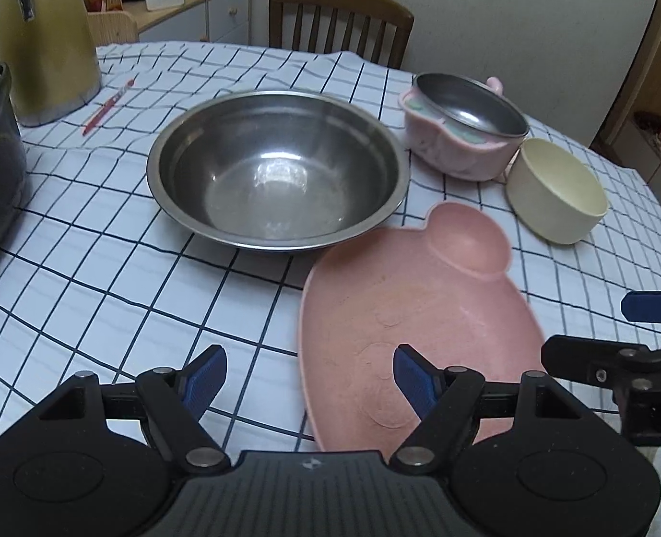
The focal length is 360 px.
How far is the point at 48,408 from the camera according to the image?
62 mm

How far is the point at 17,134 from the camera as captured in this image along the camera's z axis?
0.722 feet

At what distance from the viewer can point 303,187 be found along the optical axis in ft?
0.98

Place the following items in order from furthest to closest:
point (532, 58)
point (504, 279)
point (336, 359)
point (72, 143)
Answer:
1. point (532, 58)
2. point (72, 143)
3. point (504, 279)
4. point (336, 359)

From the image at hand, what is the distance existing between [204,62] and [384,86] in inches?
10.22

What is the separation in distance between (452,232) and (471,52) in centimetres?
100.3

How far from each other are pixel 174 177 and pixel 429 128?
0.21 m

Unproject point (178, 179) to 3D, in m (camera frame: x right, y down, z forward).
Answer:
(-0.112, -0.066, 0.244)

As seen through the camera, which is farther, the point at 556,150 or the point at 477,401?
the point at 556,150

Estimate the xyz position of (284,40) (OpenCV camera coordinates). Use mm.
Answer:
(-140, -742, 997)

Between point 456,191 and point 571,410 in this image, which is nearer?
point 571,410

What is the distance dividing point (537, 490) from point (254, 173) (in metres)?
0.30

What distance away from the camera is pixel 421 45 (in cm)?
95.6

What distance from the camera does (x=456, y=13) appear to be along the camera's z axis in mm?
844

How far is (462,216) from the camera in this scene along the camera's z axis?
0.881 ft

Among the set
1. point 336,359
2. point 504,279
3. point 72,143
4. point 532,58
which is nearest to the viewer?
point 336,359

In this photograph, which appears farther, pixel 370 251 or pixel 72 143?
pixel 72 143

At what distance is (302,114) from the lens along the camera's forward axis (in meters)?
0.30

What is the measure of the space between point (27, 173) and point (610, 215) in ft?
2.31

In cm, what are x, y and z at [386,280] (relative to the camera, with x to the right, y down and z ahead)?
(3.8, 0.8, 24.1)

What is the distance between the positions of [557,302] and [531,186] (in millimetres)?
104

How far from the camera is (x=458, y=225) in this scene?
0.27 metres

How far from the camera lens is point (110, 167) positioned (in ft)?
0.95
